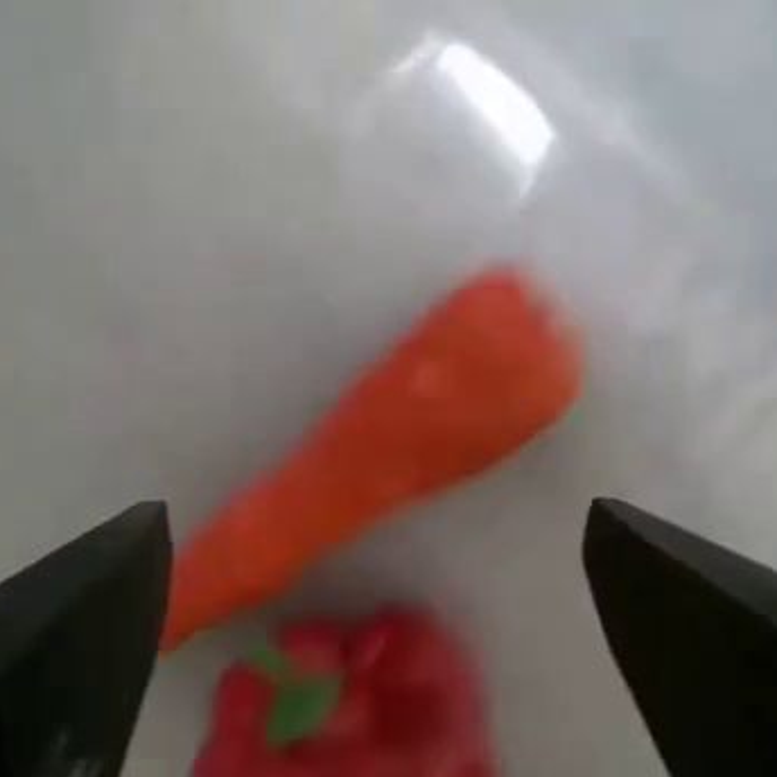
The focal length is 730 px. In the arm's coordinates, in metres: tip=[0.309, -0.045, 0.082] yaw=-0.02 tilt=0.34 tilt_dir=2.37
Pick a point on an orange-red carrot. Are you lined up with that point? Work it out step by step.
Orange-red carrot: at (470, 387)
Where the gripper would land: (420, 456)
Error right in the image: about 0.011 m
Error up in the image: about 0.017 m
Image right, in the arm's axes = (cos(yaw), sin(yaw)) = (cos(-0.02), sin(-0.02)) = (1.000, -0.020)
Image up, in the arm's axes = (-sin(yaw), cos(yaw)) = (0.020, 1.000)
Move = error right * image right + error up * image up = 0.011 * (1.000, -0.020) + 0.017 * (0.020, 1.000) = (0.011, 0.017) m
New position = tip + move = (0.309, -0.045) + (0.011, 0.017) = (0.320, -0.028) m
Distance to move = sqrt(0.011^2 + 0.017^2) = 0.02025 m
Lined up (within 0.02 m)? 0.02025 >= 0.02, so no
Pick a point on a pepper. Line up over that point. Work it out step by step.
Pepper: at (351, 714)
Where the gripper would land: (420, 456)
Error right in the image: about -0.011 m
Error up in the image: about -0.052 m
Image right, in the arm's axes = (cos(yaw), sin(yaw)) = (cos(-0.02), sin(-0.02)) = (1.000, -0.020)
Image up, in the arm's axes = (-sin(yaw), cos(yaw)) = (0.020, 1.000)
Move = error right * image right + error up * image up = -0.011 * (1.000, -0.020) + (-0.052) * (0.020, 1.000) = (-0.012, -0.052) m
New position = tip + move = (0.309, -0.045) + (-0.012, -0.052) = (0.297, -0.097) m
Distance to move = sqrt((-0.012)^2 + (-0.052)^2) = 0.053 m
Lined up before the move (within 0.02 m)? 0.053 >= 0.02, so no
